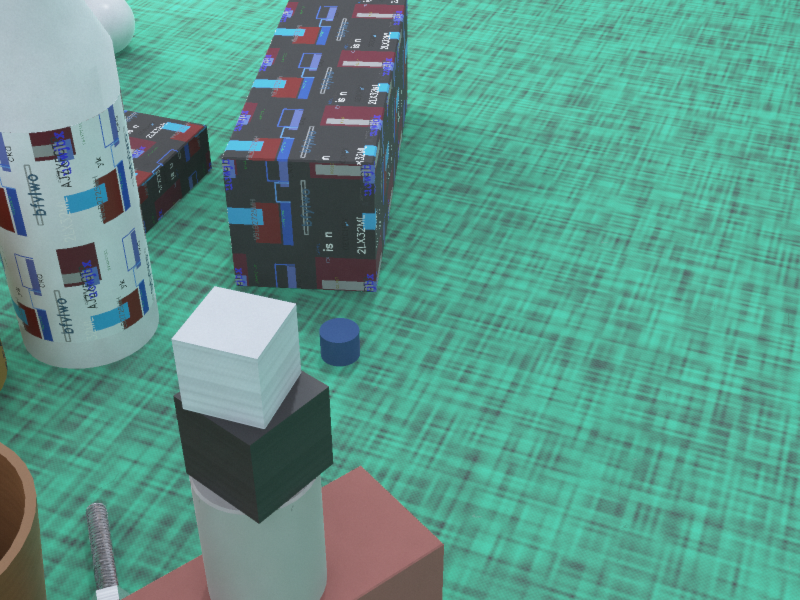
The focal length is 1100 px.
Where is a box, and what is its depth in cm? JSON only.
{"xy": [319, 148], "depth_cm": 50.7}
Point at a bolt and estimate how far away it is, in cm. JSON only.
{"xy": [103, 554], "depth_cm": 39.8}
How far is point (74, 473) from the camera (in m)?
0.44
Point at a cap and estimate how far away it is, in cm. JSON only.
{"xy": [339, 342], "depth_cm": 48.7}
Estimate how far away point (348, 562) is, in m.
0.35
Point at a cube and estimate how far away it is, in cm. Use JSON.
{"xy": [238, 356], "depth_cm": 27.1}
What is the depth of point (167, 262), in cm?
56.1
